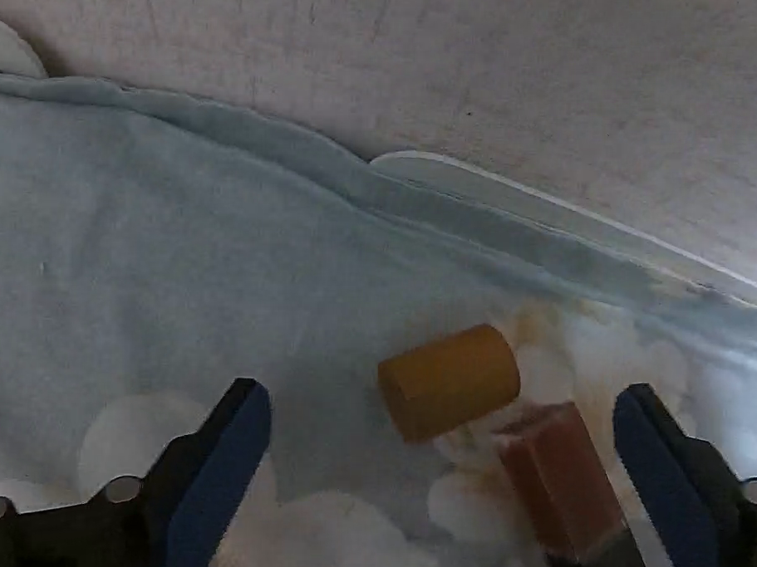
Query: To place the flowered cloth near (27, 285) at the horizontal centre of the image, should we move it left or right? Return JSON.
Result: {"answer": "right"}
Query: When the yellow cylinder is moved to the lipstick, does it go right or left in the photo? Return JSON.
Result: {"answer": "right"}
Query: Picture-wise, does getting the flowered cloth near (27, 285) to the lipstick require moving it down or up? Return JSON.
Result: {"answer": "down"}
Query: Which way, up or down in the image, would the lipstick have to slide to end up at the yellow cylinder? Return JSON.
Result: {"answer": "up"}
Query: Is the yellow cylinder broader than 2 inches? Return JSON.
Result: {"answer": false}
